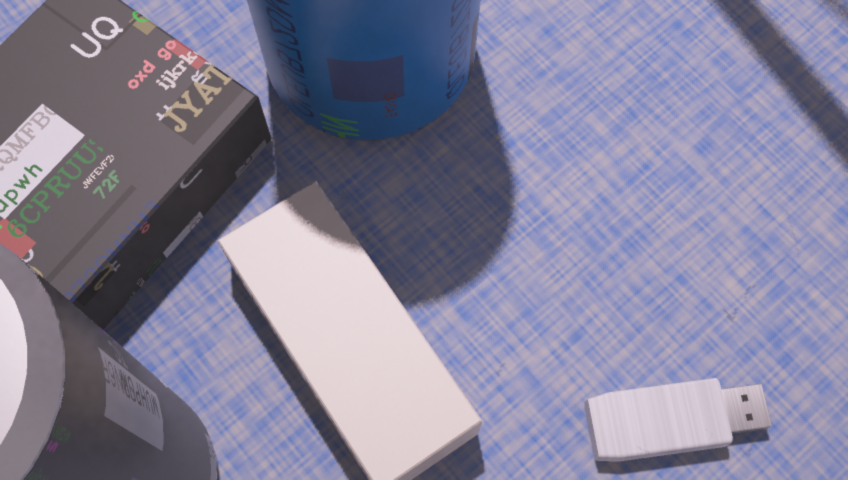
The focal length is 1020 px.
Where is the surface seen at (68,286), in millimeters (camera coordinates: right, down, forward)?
(-93, 12, 266)

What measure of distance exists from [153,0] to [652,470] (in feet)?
0.694

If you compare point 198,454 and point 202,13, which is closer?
point 198,454

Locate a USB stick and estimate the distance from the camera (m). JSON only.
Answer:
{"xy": [672, 418], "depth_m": 0.276}

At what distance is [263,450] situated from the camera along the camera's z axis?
28.1 cm

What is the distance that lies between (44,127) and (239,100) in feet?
0.177

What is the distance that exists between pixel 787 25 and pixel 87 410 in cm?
25.4

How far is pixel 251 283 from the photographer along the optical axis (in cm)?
27.4

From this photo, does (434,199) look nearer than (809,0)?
Yes

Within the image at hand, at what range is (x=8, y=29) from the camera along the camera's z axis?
325mm

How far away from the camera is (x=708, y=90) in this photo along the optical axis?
1.046ft

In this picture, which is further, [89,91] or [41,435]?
[89,91]

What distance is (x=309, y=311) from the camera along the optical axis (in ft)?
0.890

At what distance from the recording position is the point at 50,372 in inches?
6.08

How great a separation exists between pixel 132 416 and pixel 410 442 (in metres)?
0.086

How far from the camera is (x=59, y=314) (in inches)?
6.36

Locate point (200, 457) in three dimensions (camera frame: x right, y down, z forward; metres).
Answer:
(-0.056, 0.054, 0.254)

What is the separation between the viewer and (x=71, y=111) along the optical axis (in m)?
0.283
